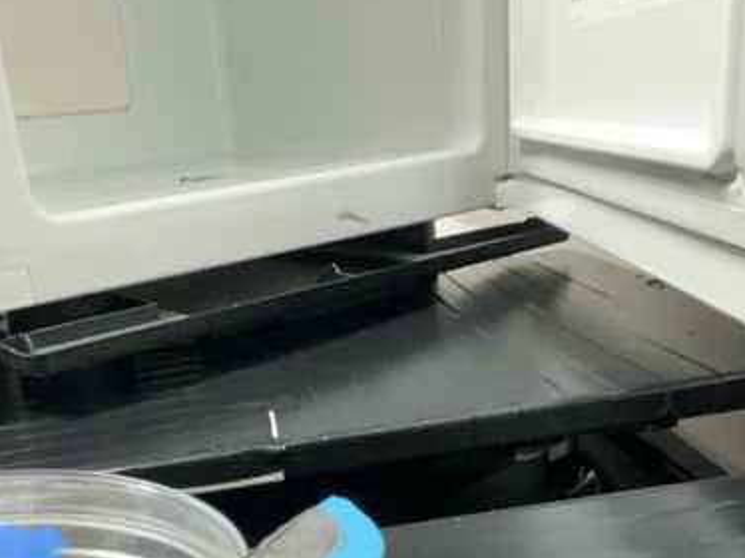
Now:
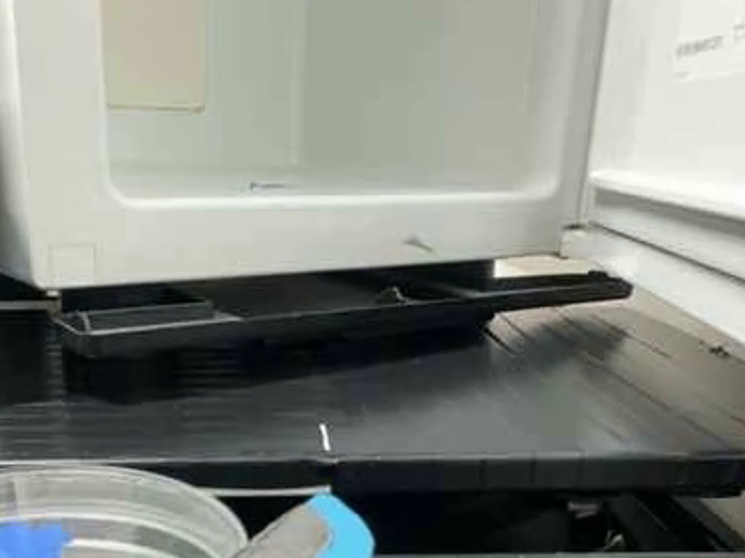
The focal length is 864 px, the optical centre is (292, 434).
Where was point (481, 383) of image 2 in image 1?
[426, 348]
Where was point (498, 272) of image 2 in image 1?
[438, 231]
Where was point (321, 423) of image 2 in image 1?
[270, 410]
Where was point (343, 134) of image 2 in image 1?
[272, 113]
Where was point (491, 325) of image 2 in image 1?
[434, 286]
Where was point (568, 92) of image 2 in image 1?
[480, 46]
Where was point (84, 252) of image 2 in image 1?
[18, 273]
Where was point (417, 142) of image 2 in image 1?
[344, 113]
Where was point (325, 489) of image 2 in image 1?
[278, 476]
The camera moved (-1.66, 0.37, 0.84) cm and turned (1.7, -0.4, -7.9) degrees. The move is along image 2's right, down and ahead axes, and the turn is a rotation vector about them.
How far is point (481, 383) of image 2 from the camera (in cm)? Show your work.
Match in image 1: (426, 348)
Lens distortion: small
Without the rotation = (426, 348) rotated by (-1.7, 0.4, 7.9) degrees = (441, 393)
Shift in x = 441 − 481 = -40 px
Pixels from centre = 441 − 292 = 149 px
Depth = (focal length × move right − pixels from centre × move ahead) ÷ shift = (864 × (-1.66) − 149 × 0.84) ÷ (-40) = (-1434.24 − 125.16) ÷ (-40) = -1559.4 ÷ (-40) = 39.0 cm
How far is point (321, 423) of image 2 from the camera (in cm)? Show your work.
Match in image 1: (270, 410)
Lens distortion: small
Without the rotation = (270, 410) rotated by (-1.7, 0.4, 7.9) degrees = (278, 433)
Shift in x = 278 − 321 = -43 px
Pixels from centre = 278 − 292 = -14 px
Depth = (focal length × move right − pixels from centre × move ahead) ÷ shift = (864 × (-1.66) − (-14) × 0.84) ÷ (-43) = (-1434.24 − (-11.76)) ÷ (-43) = -1422.48 ÷ (-43) = 33.1 cm
